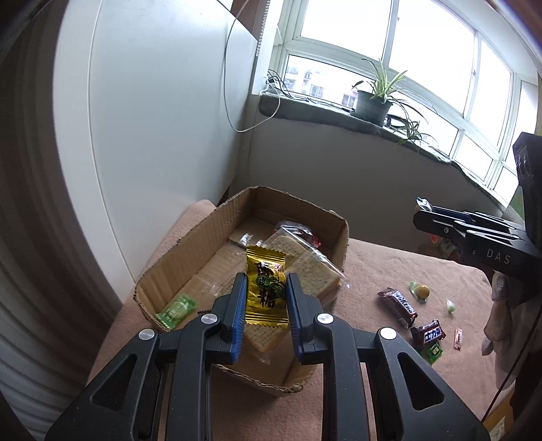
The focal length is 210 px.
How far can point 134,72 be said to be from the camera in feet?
0.427

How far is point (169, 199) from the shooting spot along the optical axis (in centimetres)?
30.2

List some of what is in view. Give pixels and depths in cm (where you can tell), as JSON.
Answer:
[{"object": "pink sachet", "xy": [458, 338]}, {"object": "yellow jelly cup", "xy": [420, 292], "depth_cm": 27.6}, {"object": "potted plant", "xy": [373, 105], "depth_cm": 60.7}, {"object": "green candy", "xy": [176, 310], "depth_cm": 19.8}, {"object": "cardboard box", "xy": [190, 248], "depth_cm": 23.1}, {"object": "small green sweet", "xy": [451, 307]}]

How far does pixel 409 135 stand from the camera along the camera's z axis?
0.519 m

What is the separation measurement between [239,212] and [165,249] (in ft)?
0.420

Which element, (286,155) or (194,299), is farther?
(286,155)

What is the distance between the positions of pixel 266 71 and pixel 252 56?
305 mm

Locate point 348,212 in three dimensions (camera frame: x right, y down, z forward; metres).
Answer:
(0.336, -0.055, 0.813)

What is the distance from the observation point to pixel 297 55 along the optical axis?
3.366 feet

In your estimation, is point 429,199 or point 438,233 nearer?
point 438,233

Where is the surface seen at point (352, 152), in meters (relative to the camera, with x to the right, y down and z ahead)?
(0.305, -0.262, 0.672)

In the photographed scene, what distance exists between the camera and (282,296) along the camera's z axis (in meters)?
0.111

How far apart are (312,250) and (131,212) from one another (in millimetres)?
207

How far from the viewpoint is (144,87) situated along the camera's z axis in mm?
156

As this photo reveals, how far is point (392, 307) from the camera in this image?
25.0 cm

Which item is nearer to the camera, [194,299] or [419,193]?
[194,299]

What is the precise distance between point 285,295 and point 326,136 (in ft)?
2.218

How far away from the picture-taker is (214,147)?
45.6cm
